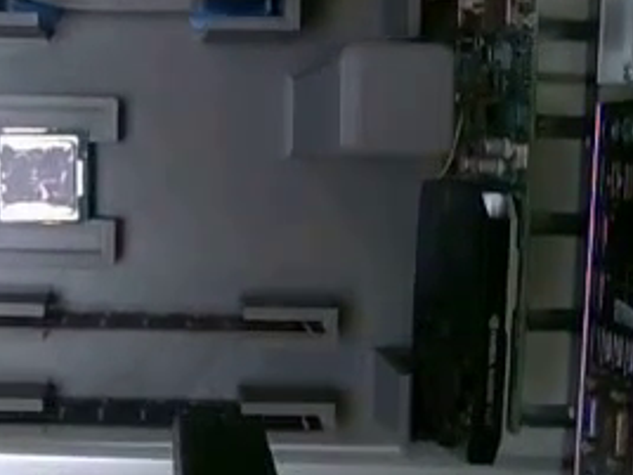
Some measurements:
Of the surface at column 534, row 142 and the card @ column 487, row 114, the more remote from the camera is the surface at column 534, row 142.
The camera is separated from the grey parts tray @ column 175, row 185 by 36.4 cm.
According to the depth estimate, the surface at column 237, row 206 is 36.9 cm from the camera.
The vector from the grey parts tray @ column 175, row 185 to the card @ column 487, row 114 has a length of 12.1 cm.
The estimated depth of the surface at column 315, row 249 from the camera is 37.6 cm.
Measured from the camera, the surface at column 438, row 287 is 34.3 cm away.
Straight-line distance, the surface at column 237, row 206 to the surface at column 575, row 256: 14.0 cm.
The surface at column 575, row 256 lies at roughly 40.4 cm from the camera.
